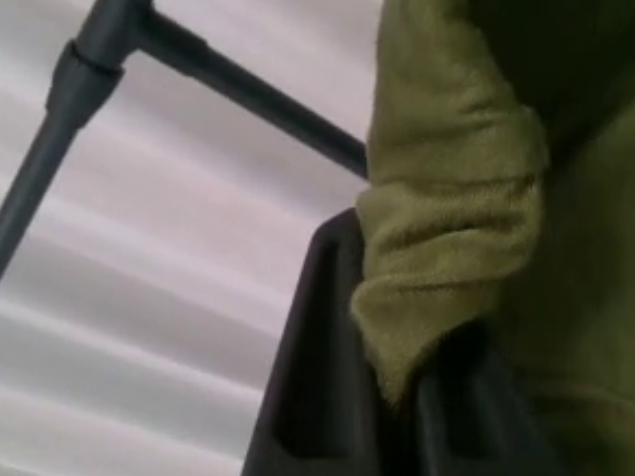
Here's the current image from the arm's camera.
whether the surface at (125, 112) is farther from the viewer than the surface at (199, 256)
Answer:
No
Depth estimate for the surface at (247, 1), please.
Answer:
~1.02 metres
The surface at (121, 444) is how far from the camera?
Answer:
~1.40 metres
